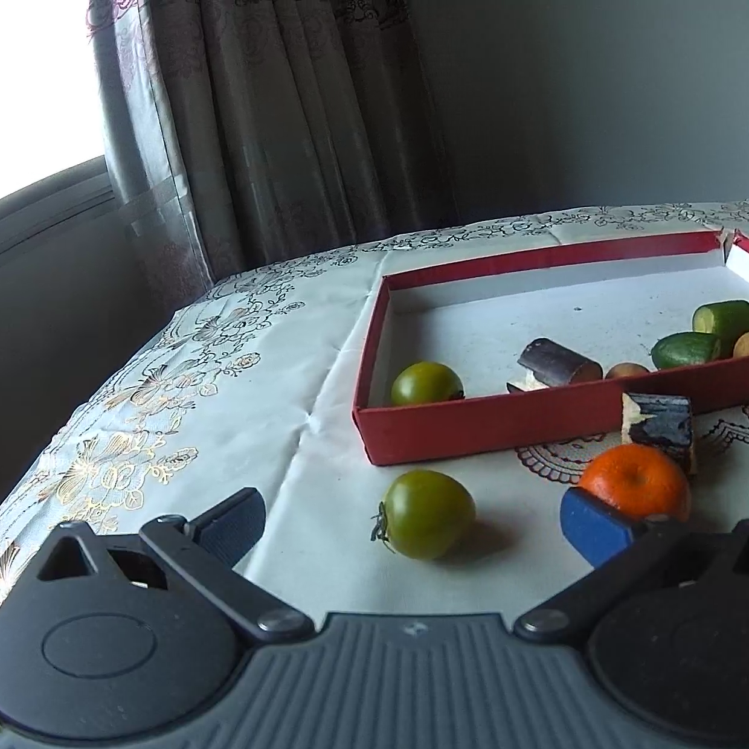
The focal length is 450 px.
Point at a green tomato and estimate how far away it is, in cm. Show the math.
Pixel: (427, 514)
Edge pixels: (403, 555), (447, 475)
Size in pixels = √((447 - 403)² + (555 - 475)²) = 91 px
True size ≈ 3.4 cm
Distance = focal length × true size / size in pixels = 450 × 3.4 / 91 = 16.8 cm
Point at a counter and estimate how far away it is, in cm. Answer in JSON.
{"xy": [307, 459], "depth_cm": 23.7}
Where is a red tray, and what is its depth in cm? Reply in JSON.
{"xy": [548, 423], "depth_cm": 19.9}
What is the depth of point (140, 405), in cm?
33.7
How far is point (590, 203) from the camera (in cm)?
110.4
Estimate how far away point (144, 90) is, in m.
0.518
